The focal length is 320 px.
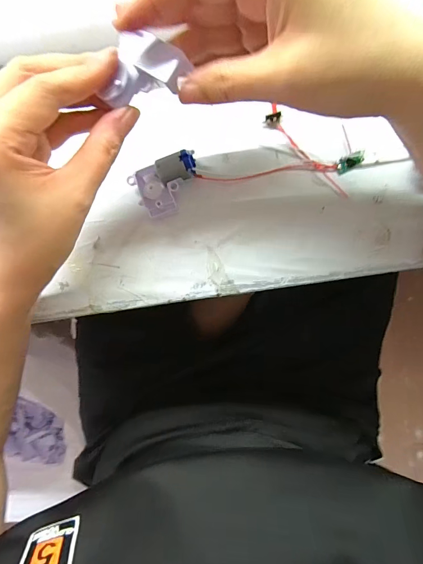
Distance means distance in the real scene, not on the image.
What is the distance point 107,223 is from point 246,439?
0.235 metres

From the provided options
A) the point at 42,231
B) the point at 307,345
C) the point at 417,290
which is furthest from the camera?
the point at 417,290

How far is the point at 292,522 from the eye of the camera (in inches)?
8.05

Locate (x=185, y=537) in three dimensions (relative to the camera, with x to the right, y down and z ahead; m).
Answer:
(-0.016, 0.163, 0.205)

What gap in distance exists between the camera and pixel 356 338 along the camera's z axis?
0.390 metres

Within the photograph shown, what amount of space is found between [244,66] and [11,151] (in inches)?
4.54

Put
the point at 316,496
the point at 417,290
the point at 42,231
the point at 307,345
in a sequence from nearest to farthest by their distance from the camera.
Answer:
the point at 42,231
the point at 316,496
the point at 307,345
the point at 417,290

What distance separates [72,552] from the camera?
18.9 cm

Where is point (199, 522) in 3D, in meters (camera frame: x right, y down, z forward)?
(-0.008, 0.159, 0.213)

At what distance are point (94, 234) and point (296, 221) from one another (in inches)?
6.05

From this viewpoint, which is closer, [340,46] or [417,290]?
[340,46]

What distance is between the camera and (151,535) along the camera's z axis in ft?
0.665

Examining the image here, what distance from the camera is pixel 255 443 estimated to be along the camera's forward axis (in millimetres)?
302

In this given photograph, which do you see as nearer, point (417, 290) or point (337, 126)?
point (337, 126)

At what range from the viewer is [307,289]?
383 mm

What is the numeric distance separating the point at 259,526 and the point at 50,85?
0.278 metres

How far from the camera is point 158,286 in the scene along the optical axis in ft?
0.801

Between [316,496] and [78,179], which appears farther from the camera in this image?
[316,496]

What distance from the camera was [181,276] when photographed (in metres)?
0.242

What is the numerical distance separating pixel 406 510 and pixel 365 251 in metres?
0.159

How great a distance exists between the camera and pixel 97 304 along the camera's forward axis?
0.249 metres

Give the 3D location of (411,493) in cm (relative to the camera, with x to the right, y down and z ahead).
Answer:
(11.9, 12.5, 19.1)

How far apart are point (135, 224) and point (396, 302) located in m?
0.900
